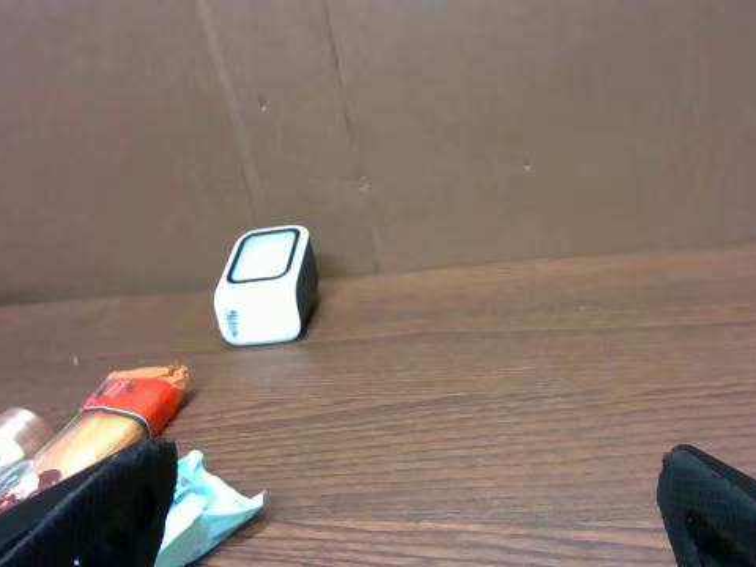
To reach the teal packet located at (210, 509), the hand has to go left.
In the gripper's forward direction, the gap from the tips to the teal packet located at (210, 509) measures 6 inches.
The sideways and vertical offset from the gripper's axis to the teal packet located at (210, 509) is 5 inches left and 7 inches down.
